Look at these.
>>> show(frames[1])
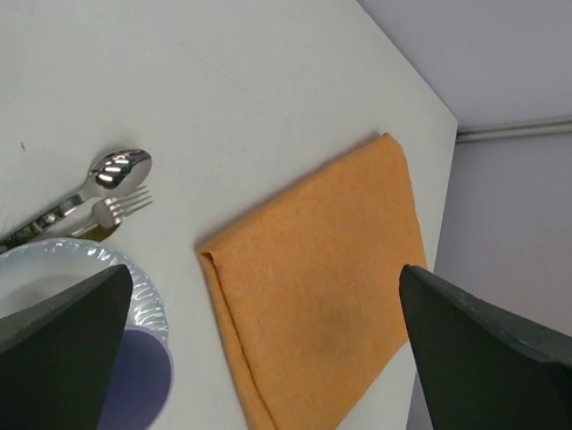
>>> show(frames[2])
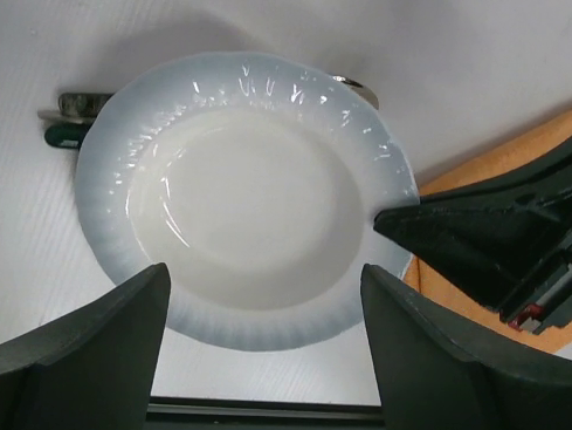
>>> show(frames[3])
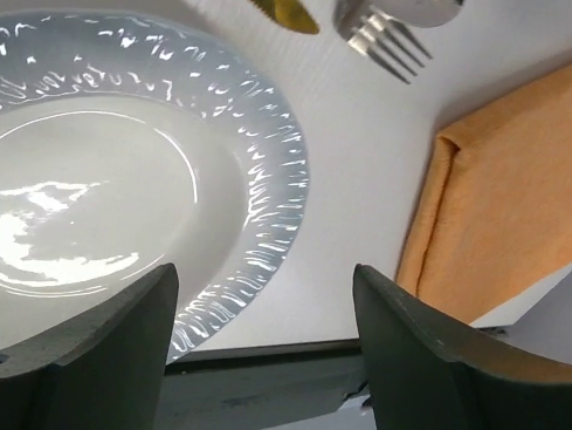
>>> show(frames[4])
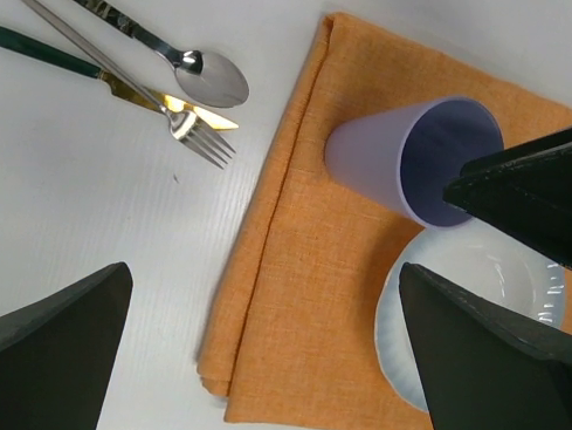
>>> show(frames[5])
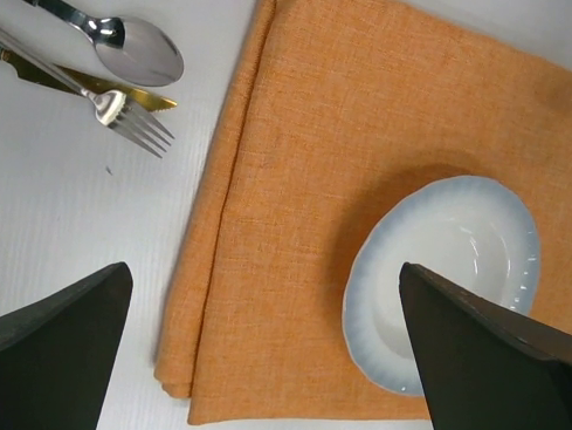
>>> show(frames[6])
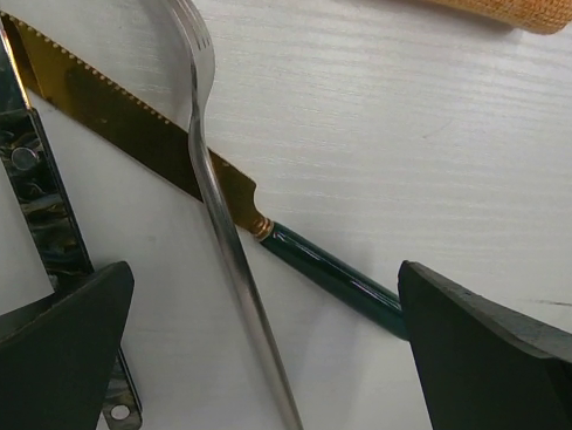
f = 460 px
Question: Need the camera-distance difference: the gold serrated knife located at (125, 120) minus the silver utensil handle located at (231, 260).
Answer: -0.9 inches

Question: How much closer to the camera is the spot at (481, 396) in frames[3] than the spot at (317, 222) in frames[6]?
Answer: 4.0 inches

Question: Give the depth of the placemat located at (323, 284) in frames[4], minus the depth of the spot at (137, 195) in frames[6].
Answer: 11.3 inches

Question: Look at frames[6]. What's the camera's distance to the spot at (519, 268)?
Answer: 7.8 inches

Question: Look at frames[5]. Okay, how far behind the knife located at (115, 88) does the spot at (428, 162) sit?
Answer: 4.0 inches

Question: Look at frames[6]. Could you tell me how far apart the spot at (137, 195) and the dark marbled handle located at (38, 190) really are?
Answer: 1.1 inches

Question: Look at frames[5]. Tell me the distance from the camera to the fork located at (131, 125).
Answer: 12.7 inches

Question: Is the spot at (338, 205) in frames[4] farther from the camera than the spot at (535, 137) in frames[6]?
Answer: yep

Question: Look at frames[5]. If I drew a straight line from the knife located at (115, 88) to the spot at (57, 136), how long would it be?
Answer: 2.0 inches

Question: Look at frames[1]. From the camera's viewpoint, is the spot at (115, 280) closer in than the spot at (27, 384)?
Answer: nope

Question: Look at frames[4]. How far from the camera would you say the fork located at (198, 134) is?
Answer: 14.9 inches

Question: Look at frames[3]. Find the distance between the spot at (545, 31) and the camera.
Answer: 12.4 inches

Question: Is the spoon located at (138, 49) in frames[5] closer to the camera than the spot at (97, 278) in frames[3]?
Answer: nope

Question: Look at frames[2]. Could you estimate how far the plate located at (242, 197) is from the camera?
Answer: 11.9 inches

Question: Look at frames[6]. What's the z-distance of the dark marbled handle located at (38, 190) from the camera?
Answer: 5.0 inches

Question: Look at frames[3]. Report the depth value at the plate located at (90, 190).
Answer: 8.4 inches

